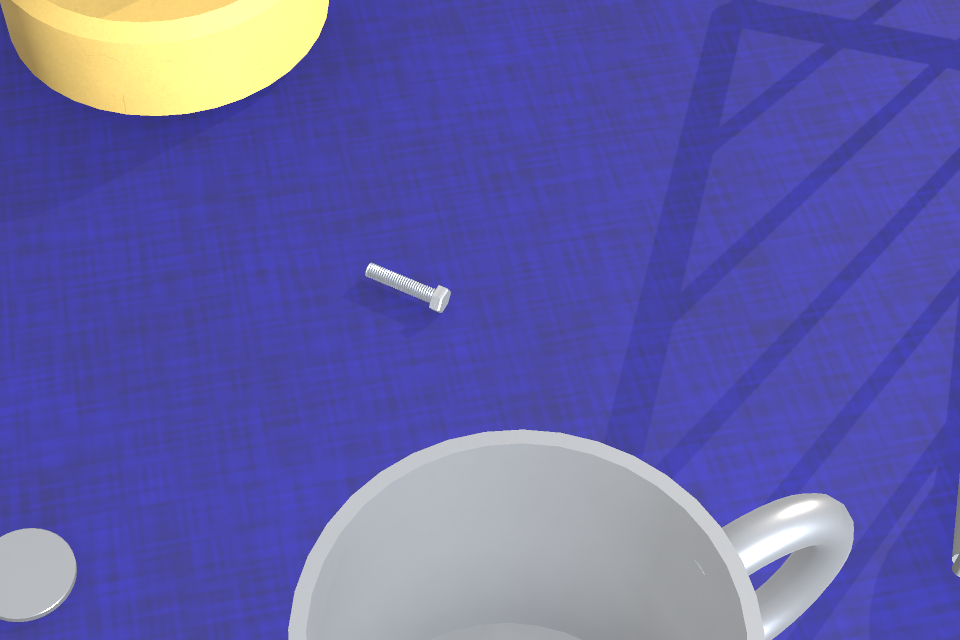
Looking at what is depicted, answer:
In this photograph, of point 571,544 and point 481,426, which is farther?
point 481,426

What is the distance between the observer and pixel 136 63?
42.2cm

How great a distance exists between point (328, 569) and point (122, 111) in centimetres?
20.1

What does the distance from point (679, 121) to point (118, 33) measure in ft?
0.509

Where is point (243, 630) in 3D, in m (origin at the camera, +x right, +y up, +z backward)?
(-0.052, -0.069, -0.352)

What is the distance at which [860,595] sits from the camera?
1.182ft

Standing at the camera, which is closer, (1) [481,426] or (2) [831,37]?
(1) [481,426]

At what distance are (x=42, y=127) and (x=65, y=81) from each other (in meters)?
0.015

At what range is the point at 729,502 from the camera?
374 mm

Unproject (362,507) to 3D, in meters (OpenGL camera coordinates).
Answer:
(-0.021, -0.033, -0.281)

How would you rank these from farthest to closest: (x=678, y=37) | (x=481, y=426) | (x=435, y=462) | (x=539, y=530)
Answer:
(x=678, y=37)
(x=481, y=426)
(x=539, y=530)
(x=435, y=462)

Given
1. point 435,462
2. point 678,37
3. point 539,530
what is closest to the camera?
point 435,462

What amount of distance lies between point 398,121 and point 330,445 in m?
0.107

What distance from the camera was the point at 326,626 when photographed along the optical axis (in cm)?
29.1

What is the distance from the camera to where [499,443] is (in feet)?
0.950

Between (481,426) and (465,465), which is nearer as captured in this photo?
(465,465)

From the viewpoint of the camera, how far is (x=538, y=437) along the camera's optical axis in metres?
0.291

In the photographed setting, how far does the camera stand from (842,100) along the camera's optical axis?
45.3 centimetres

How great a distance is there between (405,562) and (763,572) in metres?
0.095

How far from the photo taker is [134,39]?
1.364ft

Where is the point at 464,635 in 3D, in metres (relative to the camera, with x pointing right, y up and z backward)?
(-0.003, -0.069, -0.348)

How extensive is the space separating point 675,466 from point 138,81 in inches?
6.97

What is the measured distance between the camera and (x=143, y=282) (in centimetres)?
40.8
